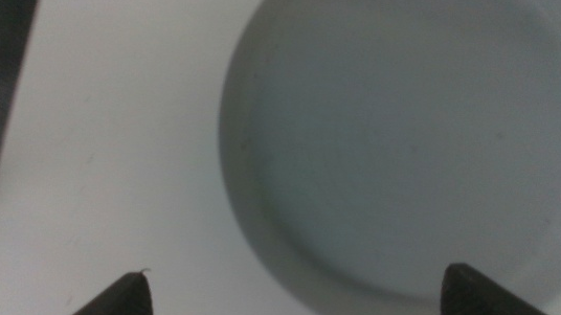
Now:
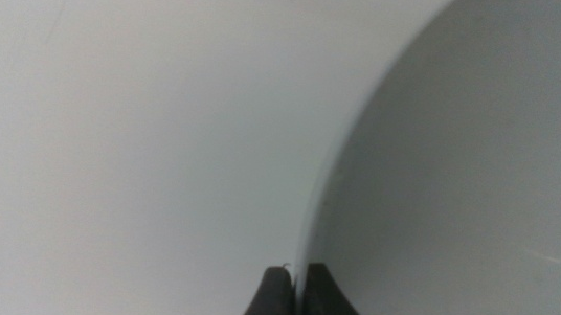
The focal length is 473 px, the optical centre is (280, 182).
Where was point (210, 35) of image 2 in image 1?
out of view
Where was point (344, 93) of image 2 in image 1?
out of view
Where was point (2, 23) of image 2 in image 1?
out of view
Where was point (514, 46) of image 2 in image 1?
out of view
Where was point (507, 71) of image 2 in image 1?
out of view
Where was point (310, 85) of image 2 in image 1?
out of view
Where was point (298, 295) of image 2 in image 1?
on the gripper
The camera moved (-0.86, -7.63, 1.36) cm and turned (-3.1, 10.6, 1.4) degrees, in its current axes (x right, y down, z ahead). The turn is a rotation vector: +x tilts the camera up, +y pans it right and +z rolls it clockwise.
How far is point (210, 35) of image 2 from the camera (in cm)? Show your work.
Same point in image 1: out of view, so can't triangulate
Depth by eye ≈ 19.9 cm
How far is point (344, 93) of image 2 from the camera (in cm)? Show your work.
Same point in image 1: out of view, so can't triangulate
Depth by eye ≈ 21.3 cm
